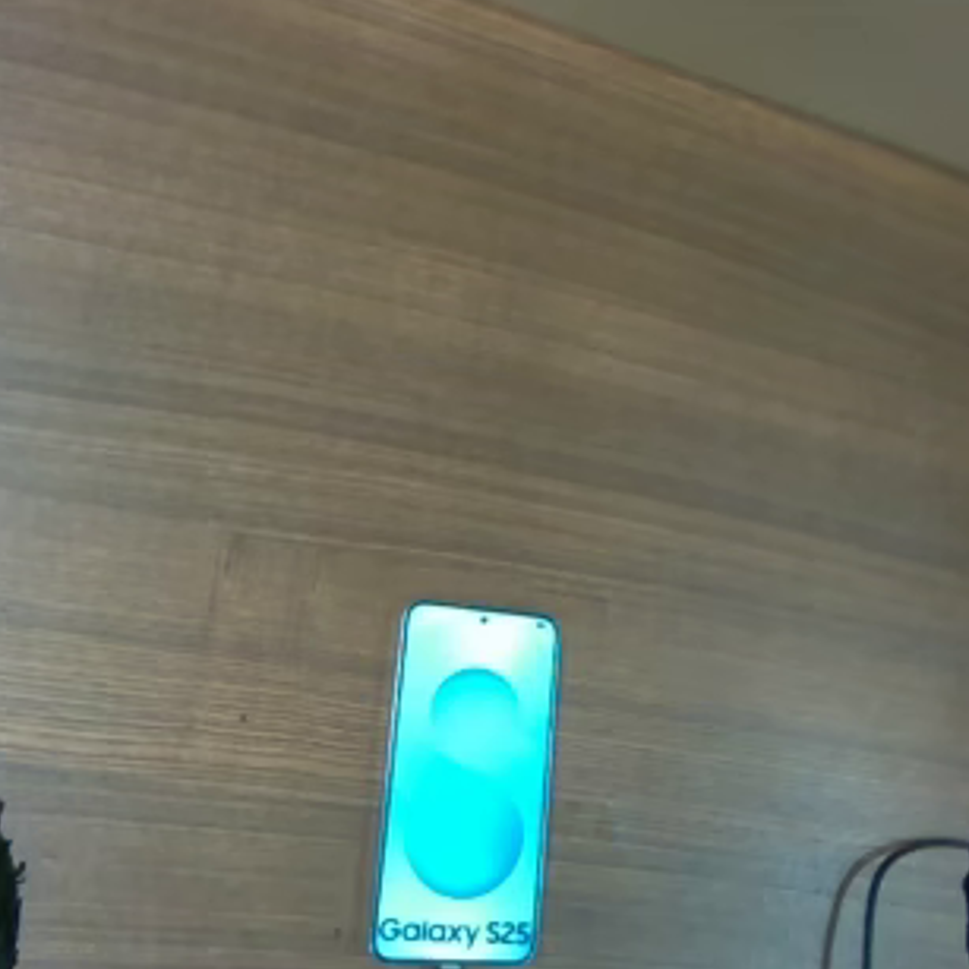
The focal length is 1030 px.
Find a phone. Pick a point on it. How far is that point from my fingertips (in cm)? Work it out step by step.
Where the fingertips would meet: pixel (503, 875), depth ≈ 9.5 cm
Phone: pixel (481, 654), depth ≈ 44.3 cm
Ahead = object depth - fingertip depth = 44.3 - 9.5 = 34.8 cm
Right of the fingertips ≈ -1.3 cm
Down from the fingertips ≈ 2.7 cm
Total distance = √(ahead² + right² + down²) = √(34.8² + (-1.3)² + 2.7²) = 34.9 cm
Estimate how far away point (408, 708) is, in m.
0.431
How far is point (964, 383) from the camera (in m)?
0.567
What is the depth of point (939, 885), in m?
0.506
